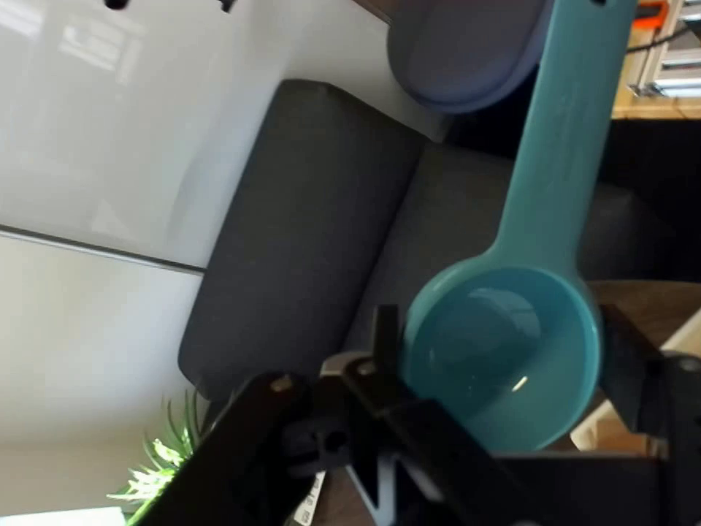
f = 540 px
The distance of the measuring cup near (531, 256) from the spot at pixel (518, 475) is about 7.2 cm.
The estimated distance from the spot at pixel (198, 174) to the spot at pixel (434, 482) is 178.9 cm.
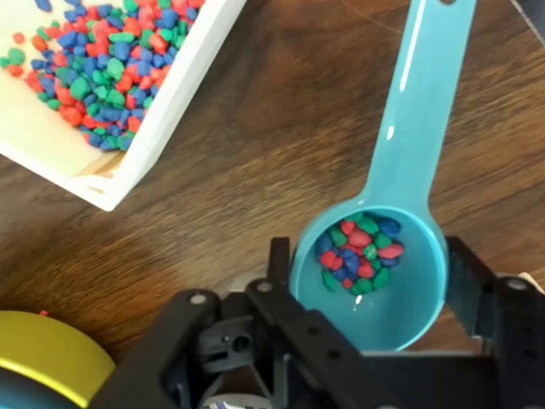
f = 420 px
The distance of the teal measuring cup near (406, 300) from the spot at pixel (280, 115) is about 10.9 cm.
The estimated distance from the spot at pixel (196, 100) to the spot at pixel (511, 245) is 19.8 cm.
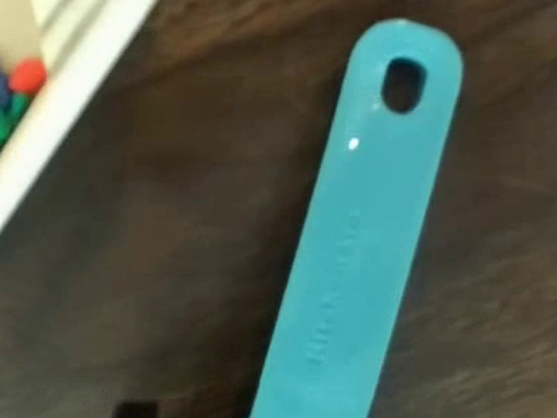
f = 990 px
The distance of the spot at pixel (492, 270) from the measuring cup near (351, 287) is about 3.6 cm.
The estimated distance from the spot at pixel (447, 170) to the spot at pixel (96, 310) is 8.0 cm.
